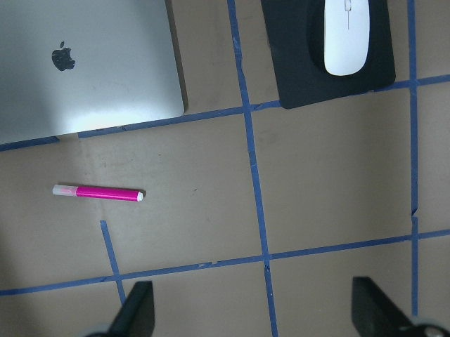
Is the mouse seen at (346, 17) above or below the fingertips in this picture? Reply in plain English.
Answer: In the picture, the mouse seen at (346, 17) is above the fingertips.
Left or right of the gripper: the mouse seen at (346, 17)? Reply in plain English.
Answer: The mouse seen at (346, 17) lies to the gripper's right.
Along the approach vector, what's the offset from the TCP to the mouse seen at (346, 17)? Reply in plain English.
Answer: The forward offset of the mouse seen at (346, 17) from the gripper's fingertips along the gripper's axis is 28.9 centimeters.
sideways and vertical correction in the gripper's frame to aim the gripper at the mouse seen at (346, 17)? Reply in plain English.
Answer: In the gripper's frame, pointing the fingers straight at the mouse seen at (346, 17) calls for a shift of 14.2 centimeters to the right and 22.3 centimeters up.
